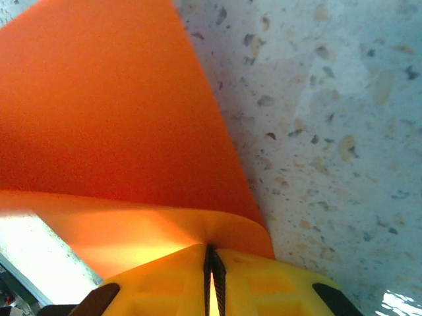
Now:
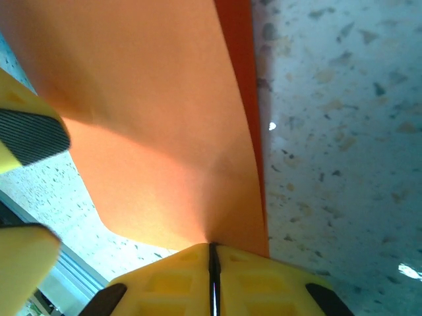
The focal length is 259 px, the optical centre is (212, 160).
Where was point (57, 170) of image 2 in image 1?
hidden
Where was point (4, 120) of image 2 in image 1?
out of view
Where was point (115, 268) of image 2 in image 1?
out of view
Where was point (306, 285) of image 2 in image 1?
on the gripper
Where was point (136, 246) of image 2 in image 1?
out of view
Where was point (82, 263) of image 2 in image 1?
out of view
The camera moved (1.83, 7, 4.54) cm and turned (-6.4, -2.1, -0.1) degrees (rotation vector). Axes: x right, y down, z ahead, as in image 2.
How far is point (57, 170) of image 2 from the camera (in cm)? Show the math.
Match in image 1: hidden, so can't triangulate
Depth by eye ≈ 15.0 cm
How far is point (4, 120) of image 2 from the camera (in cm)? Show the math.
Match in image 1: out of view, so can't triangulate
Depth by eye ≈ 7.4 cm
